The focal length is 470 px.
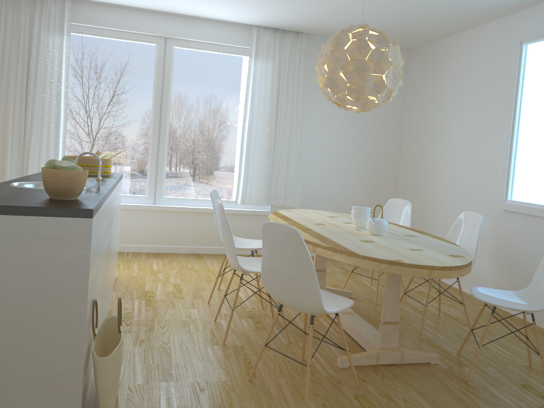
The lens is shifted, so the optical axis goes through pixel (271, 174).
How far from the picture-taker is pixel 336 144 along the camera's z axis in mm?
5894

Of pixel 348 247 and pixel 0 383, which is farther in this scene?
pixel 348 247

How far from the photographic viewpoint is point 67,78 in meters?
5.04

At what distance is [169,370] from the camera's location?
2.61 meters

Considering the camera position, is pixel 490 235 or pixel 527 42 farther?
pixel 490 235

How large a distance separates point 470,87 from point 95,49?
405cm

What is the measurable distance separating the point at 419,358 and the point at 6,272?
236 centimetres

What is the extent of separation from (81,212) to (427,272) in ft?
5.60

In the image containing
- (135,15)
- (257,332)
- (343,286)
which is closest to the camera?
(257,332)

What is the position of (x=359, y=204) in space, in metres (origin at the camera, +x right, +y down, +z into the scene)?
(1.12, 0.38, 6.03)

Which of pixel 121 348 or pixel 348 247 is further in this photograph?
pixel 348 247

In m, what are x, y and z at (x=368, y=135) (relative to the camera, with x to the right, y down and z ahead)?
(1.23, -0.49, 6.00)

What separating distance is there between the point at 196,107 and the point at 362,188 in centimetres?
232

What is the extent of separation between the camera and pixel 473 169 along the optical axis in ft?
15.6

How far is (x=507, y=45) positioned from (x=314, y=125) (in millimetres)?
2267

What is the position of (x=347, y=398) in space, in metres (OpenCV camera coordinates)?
(0.39, 1.17, 2.45)

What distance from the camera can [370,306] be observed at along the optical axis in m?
4.04

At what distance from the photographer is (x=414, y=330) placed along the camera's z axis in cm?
354

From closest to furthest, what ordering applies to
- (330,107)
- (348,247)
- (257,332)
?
(348,247), (257,332), (330,107)

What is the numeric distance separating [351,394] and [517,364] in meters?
1.30

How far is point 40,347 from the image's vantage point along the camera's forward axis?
194 cm

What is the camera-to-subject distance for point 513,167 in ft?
13.9

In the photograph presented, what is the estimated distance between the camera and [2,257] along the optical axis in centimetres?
189
